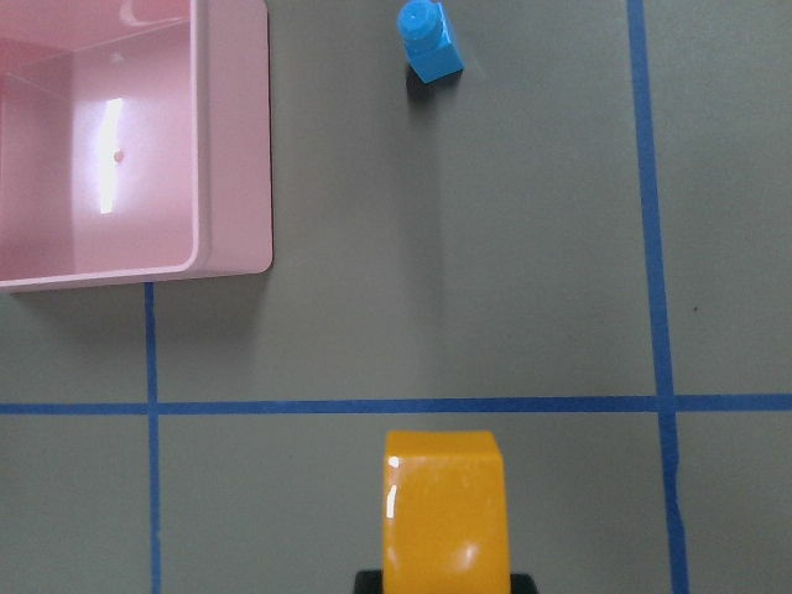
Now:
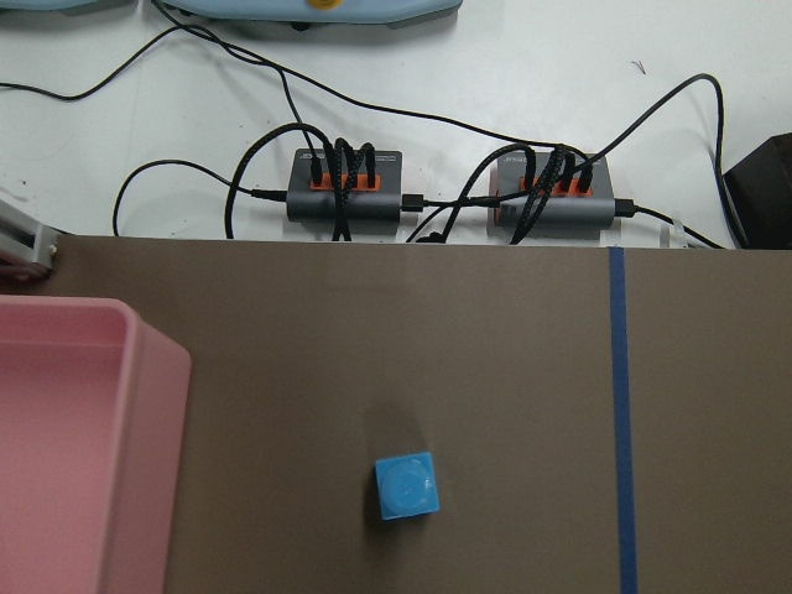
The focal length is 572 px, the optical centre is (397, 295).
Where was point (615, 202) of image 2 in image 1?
out of view
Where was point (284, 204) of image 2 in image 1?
out of view
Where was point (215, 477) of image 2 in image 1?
[296, 89]
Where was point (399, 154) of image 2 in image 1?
out of view
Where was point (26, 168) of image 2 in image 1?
out of view
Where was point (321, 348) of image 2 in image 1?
out of view
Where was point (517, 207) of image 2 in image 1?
out of view
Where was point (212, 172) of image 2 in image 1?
out of view
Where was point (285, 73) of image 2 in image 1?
out of view
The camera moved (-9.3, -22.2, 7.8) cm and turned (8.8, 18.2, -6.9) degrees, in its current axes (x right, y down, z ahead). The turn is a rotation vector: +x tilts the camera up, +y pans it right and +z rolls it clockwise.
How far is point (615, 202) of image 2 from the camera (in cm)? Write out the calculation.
Same point in image 1: out of view, so can't triangulate
Depth by eye ≈ 47.0 cm
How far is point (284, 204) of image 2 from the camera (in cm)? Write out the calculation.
Same point in image 1: out of view, so can't triangulate
Depth by eye ≈ 50.2 cm
